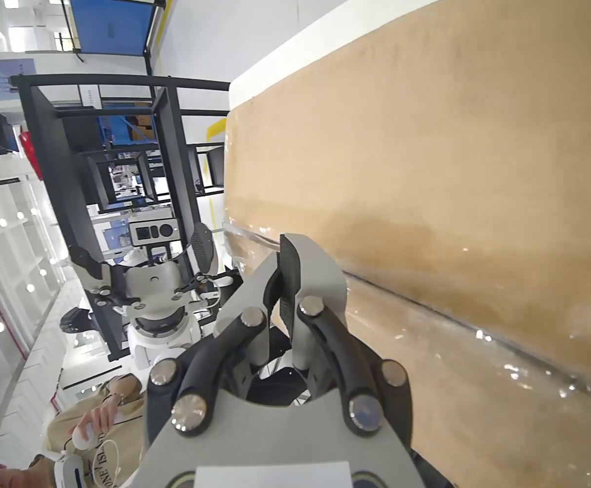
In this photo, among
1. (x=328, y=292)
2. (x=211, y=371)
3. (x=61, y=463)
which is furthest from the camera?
(x=61, y=463)

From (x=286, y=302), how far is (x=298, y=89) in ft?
0.457

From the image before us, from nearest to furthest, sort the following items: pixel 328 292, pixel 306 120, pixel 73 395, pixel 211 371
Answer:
1. pixel 211 371
2. pixel 328 292
3. pixel 306 120
4. pixel 73 395

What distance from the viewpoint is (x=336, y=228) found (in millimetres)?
148

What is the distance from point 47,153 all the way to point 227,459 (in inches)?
31.15

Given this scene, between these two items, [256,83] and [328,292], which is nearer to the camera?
[328,292]

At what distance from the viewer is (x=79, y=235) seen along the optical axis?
612mm

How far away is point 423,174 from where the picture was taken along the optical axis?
100 millimetres

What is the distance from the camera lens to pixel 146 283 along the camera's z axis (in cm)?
25.5

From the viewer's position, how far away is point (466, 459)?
114 millimetres

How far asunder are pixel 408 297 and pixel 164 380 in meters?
0.106

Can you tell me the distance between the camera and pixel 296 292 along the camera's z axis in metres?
0.094

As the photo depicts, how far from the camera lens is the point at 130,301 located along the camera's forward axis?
23.8cm

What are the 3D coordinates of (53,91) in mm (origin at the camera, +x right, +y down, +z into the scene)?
(-2558, -1612, 2212)

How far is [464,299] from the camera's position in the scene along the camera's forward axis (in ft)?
0.317

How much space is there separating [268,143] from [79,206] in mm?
804

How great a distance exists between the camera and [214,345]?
75 millimetres

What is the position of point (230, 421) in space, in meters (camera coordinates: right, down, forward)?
(-0.016, 0.043, 0.056)

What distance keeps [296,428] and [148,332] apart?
0.319 m

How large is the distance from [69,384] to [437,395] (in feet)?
17.253

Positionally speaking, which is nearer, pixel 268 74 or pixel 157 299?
pixel 157 299

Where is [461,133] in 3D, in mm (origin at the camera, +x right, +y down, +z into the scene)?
(61, -40, 86)

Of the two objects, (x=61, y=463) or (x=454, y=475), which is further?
(x=61, y=463)
